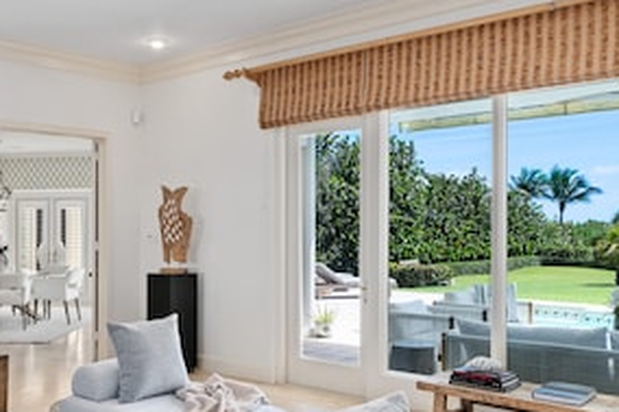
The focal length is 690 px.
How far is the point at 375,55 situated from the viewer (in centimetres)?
519

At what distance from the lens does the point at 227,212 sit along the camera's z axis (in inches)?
236

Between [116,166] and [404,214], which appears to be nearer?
[404,214]

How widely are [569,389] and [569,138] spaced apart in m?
1.55

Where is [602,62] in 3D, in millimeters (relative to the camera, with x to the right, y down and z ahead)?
(1631, -814, 4350)

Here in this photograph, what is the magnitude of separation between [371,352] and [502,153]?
1700mm

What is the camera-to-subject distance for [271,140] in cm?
577

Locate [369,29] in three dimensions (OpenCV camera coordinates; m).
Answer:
(0.40, -1.29, 5.29)

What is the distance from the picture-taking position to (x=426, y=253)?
519 centimetres

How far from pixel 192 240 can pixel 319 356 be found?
1580 mm

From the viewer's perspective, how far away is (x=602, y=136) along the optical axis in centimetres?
460

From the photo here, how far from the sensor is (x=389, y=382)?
5.22 m

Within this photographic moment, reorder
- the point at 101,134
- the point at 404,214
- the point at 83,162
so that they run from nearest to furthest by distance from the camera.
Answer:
the point at 404,214 → the point at 101,134 → the point at 83,162

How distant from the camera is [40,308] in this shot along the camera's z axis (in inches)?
400

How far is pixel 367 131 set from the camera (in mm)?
5376

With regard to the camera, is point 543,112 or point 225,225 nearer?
point 543,112

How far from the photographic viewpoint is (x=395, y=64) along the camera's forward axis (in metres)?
5.10

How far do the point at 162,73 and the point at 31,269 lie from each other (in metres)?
6.68

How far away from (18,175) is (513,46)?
949 cm

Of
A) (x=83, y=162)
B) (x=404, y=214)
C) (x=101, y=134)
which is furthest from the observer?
(x=83, y=162)

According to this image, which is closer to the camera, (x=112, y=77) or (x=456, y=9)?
(x=456, y=9)

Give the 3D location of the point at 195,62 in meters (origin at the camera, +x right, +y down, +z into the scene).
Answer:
(-1.06, -1.31, 6.24)

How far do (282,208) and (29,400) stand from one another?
2.54m
